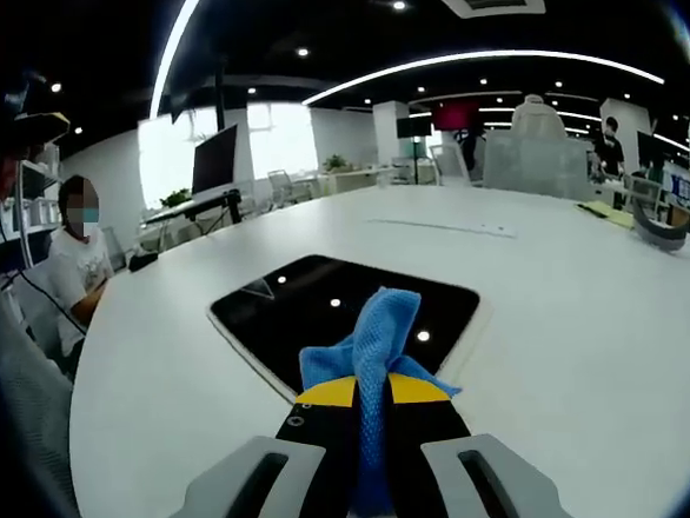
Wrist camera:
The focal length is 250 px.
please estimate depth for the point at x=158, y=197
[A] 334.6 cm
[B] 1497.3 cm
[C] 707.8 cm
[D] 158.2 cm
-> [A] 334.6 cm
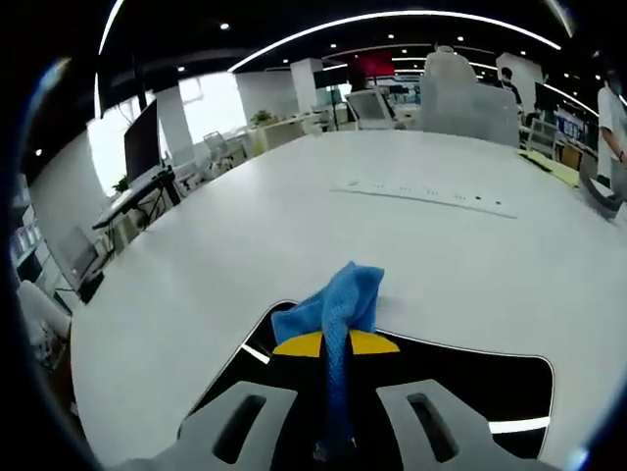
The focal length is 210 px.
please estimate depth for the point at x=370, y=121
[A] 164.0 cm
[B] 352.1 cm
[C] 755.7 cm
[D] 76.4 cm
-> [A] 164.0 cm
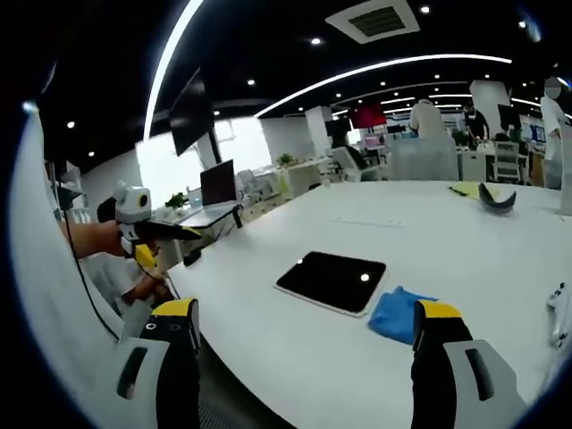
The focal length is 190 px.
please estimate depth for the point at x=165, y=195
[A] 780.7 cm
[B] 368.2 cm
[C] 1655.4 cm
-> [B] 368.2 cm
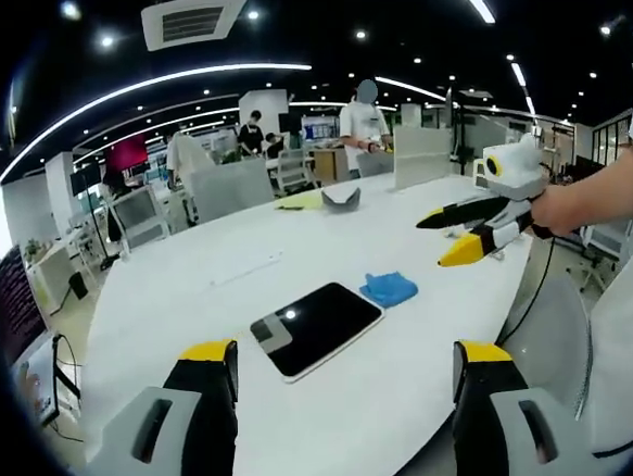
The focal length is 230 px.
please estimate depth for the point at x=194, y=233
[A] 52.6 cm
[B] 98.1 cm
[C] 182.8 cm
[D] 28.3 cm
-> [B] 98.1 cm
